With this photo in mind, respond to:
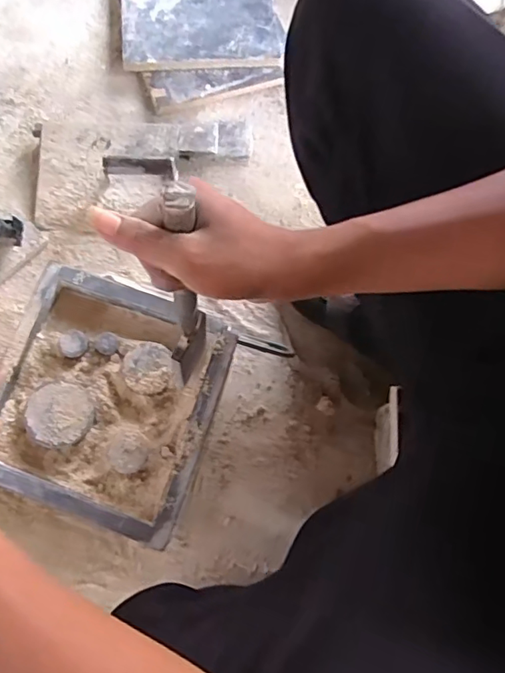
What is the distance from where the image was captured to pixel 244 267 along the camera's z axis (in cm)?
31.7

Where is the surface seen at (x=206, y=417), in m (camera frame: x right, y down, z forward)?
(-0.053, 0.084, 0.563)

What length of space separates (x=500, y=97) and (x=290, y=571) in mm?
351

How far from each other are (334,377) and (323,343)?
4.7 centimetres

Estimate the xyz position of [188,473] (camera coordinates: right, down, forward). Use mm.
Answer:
(-71, 140, 549)

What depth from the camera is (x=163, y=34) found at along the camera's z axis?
0.798 m

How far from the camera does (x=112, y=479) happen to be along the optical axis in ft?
1.798

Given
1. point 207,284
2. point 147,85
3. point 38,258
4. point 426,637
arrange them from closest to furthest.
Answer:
point 207,284
point 426,637
point 38,258
point 147,85

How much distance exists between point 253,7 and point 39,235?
0.505 m

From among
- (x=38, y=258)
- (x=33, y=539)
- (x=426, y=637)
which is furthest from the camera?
(x=38, y=258)

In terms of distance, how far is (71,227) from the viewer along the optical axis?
2.383 ft

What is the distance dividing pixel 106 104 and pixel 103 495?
58.1 centimetres

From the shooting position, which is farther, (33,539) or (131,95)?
(131,95)

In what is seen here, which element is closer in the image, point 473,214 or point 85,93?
point 473,214

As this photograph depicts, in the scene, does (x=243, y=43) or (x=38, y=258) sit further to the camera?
(x=243, y=43)

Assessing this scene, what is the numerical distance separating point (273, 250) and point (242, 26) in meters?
0.664

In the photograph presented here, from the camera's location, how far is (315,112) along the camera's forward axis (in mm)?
413

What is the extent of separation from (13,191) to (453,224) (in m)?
0.639

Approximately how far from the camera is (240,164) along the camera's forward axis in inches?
31.02

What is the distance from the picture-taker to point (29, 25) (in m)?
0.796

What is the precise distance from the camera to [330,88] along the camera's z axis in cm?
39.9

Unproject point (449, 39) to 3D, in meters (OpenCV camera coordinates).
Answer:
(0.137, -0.214, 0.393)

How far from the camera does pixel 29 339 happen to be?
1.849ft
